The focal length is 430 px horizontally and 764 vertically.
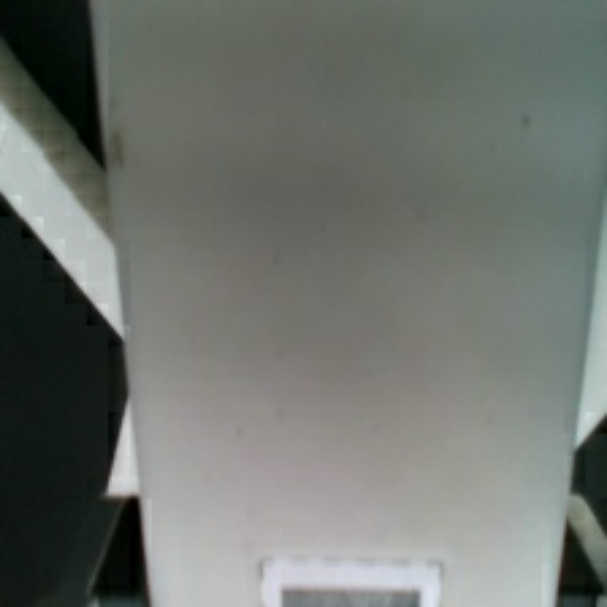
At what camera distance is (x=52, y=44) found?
204 mm

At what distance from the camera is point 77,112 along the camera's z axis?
0.682 ft
